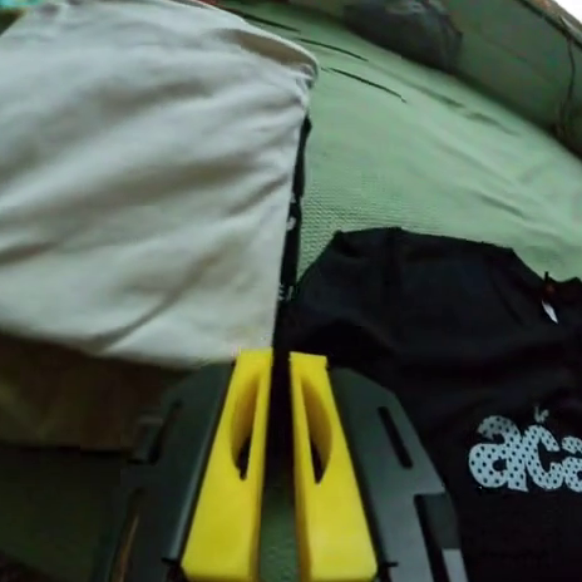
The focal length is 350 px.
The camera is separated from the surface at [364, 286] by 40 cm.
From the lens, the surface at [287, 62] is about 33 cm away.
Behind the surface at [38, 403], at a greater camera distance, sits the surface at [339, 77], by 69 cm.
